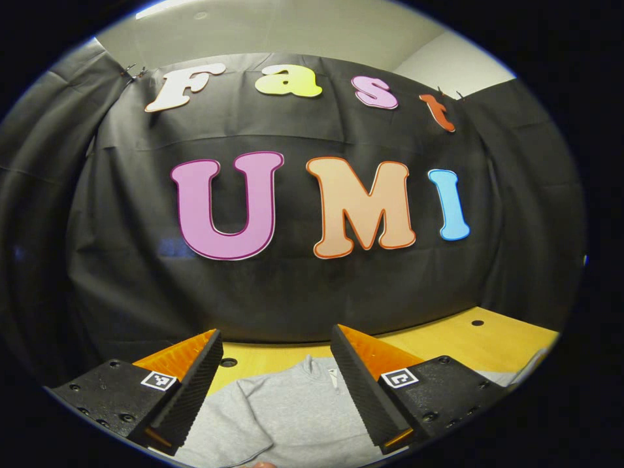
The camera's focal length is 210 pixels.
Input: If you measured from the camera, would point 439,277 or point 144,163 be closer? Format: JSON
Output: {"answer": "point 144,163"}
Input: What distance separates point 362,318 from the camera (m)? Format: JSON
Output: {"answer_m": 0.566}
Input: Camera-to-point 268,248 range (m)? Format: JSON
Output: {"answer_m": 0.532}
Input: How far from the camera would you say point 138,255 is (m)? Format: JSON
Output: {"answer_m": 0.444}
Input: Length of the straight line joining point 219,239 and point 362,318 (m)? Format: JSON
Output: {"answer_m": 0.482}
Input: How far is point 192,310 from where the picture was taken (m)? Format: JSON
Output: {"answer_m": 0.497}
